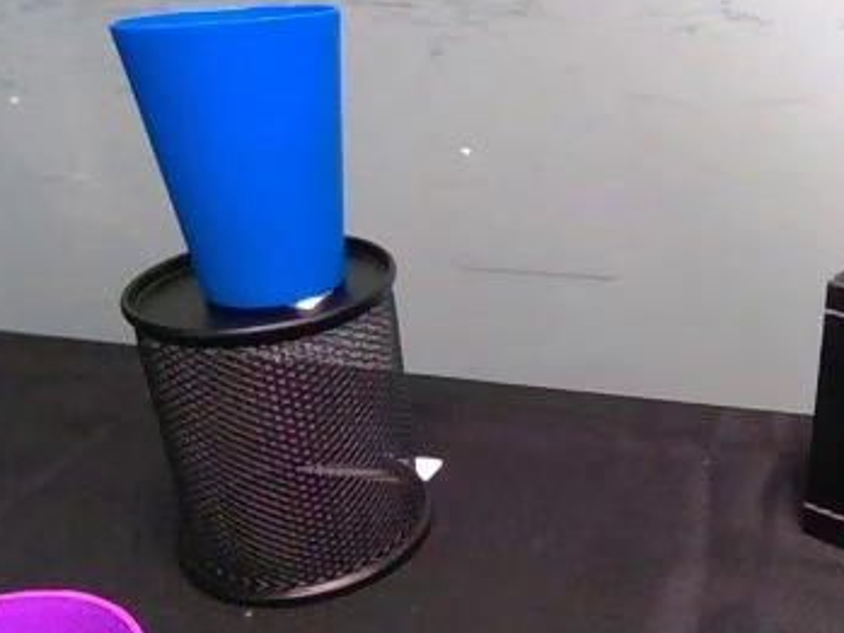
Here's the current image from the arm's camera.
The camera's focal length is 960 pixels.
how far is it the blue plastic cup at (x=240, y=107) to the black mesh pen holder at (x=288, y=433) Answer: 95 mm
